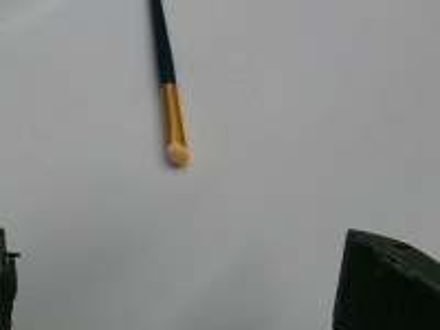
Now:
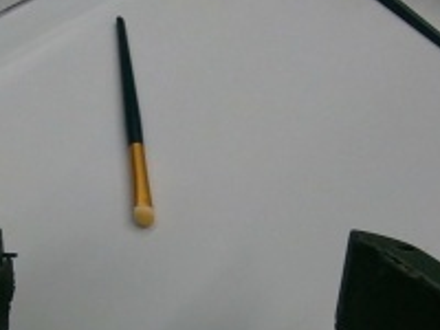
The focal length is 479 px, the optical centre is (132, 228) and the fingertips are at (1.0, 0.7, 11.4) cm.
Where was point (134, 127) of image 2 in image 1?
[166, 67]
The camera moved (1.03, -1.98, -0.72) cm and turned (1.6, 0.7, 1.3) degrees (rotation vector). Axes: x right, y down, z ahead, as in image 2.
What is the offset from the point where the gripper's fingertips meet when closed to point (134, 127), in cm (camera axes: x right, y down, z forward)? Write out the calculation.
Match in image 1: (166, 67)
Lens distortion: small
Without the rotation = (166, 67) rotated by (-1.6, -0.7, -1.3) degrees = (156, 81)
Parallax in y = 81 − 127 = -46 px
Pixels from centre = 81 − 228 = -147 px
Depth = (focal length × move down − pixels from centre × move ahead) / parallax = (479 × (-1.98) − (-147) × (-0.72)) / (-46) = (-948.42 − 105.84) / (-46) = -1054.26 / (-46) = 22.9 cm
Right of the camera = (x − centre x) × depth / focal length = (134 − 132) × 22.9 / 479 = 0.1 cm
Down from the camera = (y − centre y) × depth / focal length = (127 − 228) × 22.9 / 479 = -4.8 cm
Offset = (right, down, depth) − fingertips = (0.1, -4.8, 22.9) − (1.0, 0.7, 11.4) = (-0.9, -5.5, 11.5) cm
If I closed now, would that point be between the fingertips? no
